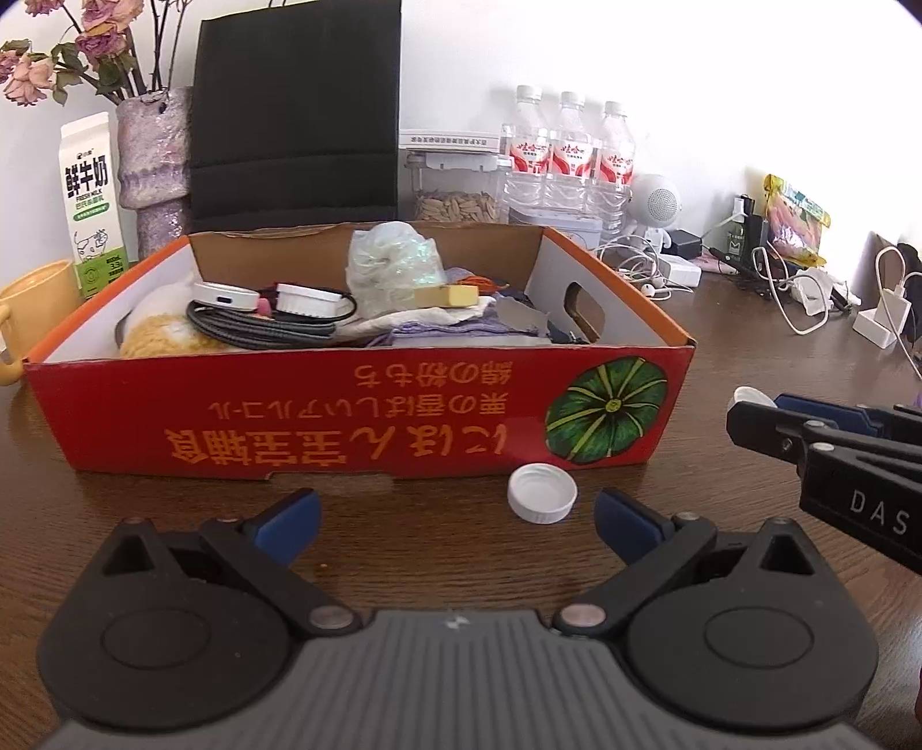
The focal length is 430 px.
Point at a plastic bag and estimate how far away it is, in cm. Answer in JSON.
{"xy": [392, 259], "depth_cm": 24.7}
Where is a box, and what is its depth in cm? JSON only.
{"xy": [468, 409], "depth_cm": 17.3}
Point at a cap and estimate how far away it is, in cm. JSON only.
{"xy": [542, 490], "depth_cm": 18.2}
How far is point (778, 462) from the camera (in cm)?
21.3
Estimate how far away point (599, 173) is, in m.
0.515
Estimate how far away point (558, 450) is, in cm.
19.4
